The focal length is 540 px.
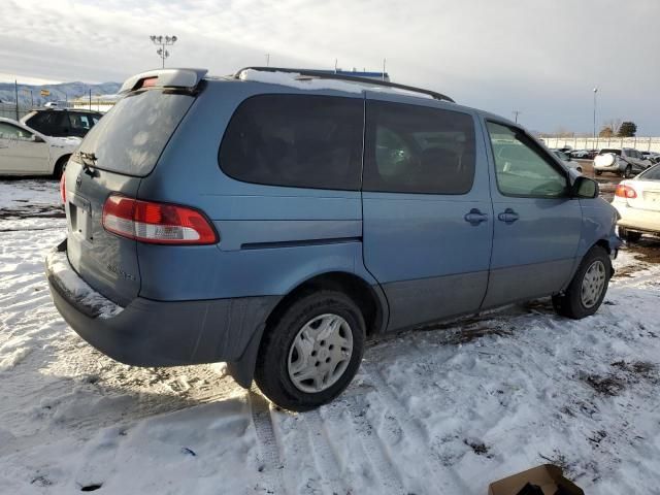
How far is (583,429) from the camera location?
3033 millimetres

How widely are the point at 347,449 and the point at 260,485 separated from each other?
0.50 metres

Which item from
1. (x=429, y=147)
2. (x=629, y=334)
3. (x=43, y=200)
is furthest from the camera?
(x=43, y=200)

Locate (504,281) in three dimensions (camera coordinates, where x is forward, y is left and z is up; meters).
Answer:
(4.03, -1.31, -0.25)

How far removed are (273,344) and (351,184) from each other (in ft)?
3.25

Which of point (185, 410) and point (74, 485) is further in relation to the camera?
point (185, 410)

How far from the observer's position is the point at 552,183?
4402mm

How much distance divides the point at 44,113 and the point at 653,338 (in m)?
14.6

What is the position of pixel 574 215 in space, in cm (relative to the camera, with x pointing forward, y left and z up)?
(454, -207, 27)

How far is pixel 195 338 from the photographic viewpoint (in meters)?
2.60

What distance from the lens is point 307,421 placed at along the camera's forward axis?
9.80 ft

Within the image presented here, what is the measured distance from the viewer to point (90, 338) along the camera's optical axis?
277cm

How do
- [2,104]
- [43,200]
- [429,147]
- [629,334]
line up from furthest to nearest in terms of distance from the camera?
[2,104], [43,200], [629,334], [429,147]

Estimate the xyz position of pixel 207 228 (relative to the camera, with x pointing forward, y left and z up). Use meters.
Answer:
(2.51, 0.57, 0.09)

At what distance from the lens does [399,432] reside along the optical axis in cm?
289

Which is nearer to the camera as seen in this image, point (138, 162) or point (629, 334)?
point (138, 162)

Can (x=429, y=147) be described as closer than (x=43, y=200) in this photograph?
Yes

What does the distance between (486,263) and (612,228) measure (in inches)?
77.6

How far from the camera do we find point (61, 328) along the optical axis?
13.4 ft

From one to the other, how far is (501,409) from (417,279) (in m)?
0.91

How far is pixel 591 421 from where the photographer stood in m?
3.13

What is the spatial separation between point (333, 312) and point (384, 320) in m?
0.45

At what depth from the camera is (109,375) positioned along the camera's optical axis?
3.40 metres
